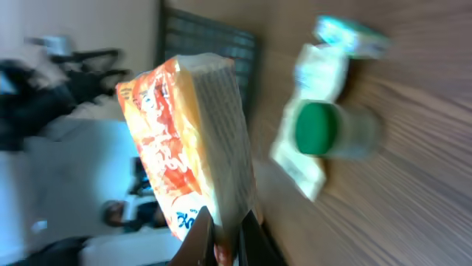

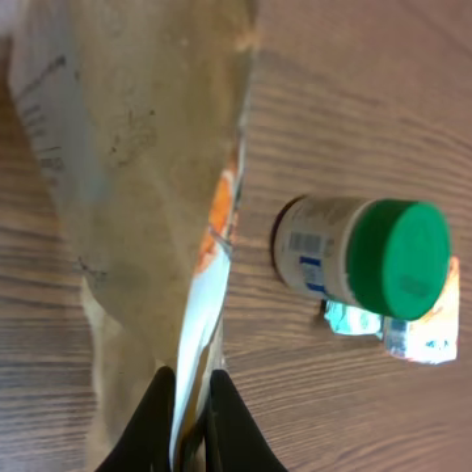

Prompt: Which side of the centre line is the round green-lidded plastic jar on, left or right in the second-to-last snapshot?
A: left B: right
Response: B

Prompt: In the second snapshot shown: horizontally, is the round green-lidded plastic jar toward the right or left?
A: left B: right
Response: B

